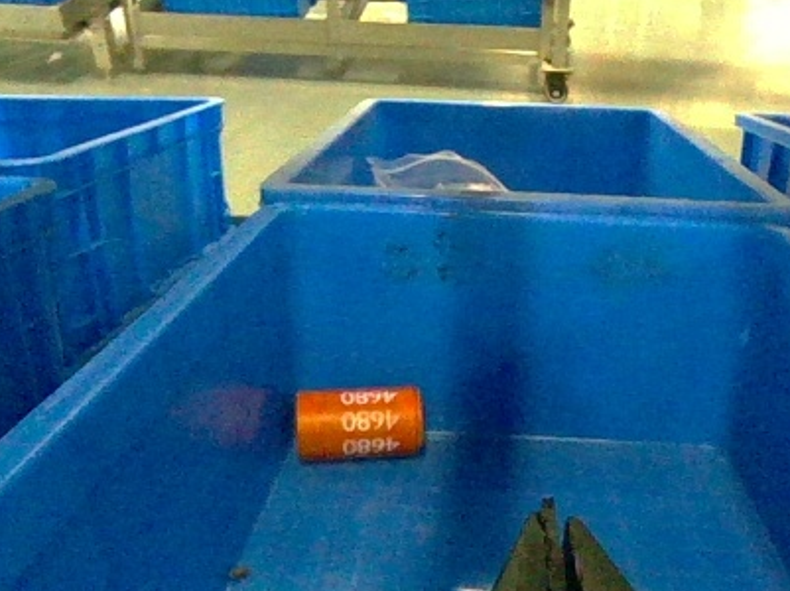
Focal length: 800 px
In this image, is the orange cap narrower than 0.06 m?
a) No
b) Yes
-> b) Yes
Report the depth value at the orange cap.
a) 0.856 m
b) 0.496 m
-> b) 0.496 m
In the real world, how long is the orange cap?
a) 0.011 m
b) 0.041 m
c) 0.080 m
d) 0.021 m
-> c) 0.080 m
